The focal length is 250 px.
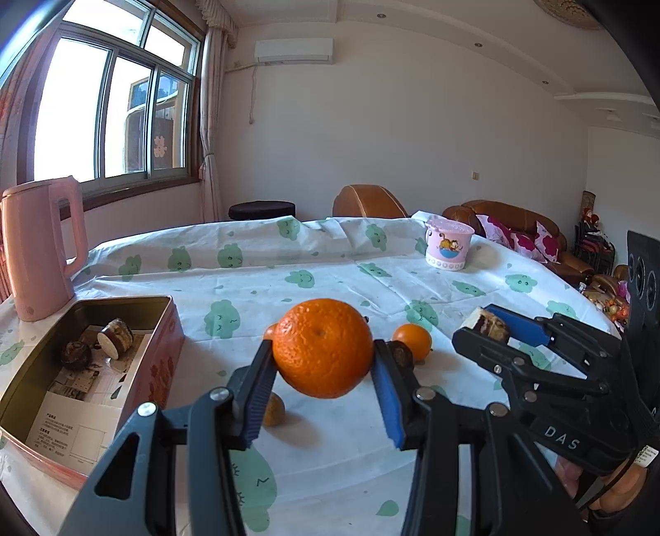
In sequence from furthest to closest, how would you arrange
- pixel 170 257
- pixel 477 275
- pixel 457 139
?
pixel 457 139 → pixel 477 275 → pixel 170 257

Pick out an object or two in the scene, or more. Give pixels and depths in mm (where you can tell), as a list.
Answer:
- big orange [323, 347]: 98 mm
- pink kettle [39, 248]
- pink cartoon cup [448, 243]: 427 mm
- brown sofa [516, 223]: 2197 mm
- tablecloth [330, 433]: 153 mm
- open tin [163, 330]: 183 mm

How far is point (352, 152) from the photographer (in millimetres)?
2279

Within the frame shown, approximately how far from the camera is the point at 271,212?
78.54 inches

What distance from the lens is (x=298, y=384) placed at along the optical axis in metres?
0.097

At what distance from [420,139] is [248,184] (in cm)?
186.5

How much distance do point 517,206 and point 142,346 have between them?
11.023 ft

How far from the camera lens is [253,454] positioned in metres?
0.132

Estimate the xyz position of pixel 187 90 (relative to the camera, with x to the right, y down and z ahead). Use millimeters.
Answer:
(-1206, -1711, 1522)

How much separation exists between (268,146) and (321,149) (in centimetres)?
53.3

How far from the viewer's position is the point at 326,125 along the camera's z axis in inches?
84.91

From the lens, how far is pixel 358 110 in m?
2.086

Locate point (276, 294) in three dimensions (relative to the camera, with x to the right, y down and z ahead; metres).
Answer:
(-0.062, 0.017, 0.333)

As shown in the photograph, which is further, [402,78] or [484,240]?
[402,78]

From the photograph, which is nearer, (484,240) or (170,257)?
(170,257)

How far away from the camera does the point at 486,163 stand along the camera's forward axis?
226.5 cm

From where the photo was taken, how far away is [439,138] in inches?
85.87

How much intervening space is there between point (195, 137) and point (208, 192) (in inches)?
21.95
